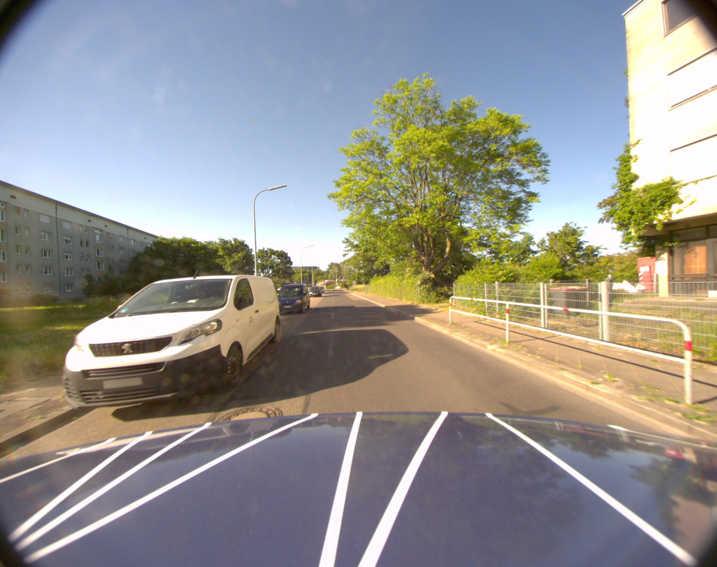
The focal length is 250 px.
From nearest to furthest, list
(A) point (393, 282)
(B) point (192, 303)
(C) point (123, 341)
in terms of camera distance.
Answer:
(C) point (123, 341)
(B) point (192, 303)
(A) point (393, 282)

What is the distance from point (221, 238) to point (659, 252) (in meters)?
58.3

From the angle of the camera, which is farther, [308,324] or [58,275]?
[58,275]

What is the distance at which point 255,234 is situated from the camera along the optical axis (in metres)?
18.1

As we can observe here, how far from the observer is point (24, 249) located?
35.3 metres

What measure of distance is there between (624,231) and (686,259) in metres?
2.51

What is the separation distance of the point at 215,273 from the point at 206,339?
71700mm

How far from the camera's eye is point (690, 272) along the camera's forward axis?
9.99 meters

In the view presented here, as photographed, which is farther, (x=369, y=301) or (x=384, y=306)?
(x=369, y=301)

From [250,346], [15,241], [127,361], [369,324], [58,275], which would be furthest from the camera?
[58,275]

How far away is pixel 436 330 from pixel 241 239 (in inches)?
2000

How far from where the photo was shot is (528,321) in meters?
8.82

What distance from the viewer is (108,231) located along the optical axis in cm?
5087

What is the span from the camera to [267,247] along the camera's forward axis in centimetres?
7731

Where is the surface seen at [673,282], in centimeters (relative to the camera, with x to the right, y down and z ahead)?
(1300, -15, 1043)

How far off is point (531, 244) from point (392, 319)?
139ft

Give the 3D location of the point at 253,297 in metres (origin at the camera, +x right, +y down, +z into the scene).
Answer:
(-2.34, 0.24, 5.55)

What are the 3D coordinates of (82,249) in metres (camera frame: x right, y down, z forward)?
(-49.25, -6.58, 44.77)

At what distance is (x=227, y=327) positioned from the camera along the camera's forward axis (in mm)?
3936

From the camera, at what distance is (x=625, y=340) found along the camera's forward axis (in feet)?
19.1

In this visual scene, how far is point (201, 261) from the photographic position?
55.3 metres

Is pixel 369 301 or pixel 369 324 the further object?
pixel 369 301

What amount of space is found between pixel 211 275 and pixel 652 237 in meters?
73.0
